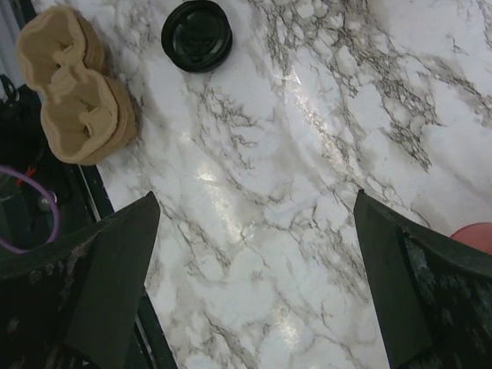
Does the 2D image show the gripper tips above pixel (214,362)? yes
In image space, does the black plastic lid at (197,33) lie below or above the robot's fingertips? above
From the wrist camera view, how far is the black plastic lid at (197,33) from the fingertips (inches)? 14.5
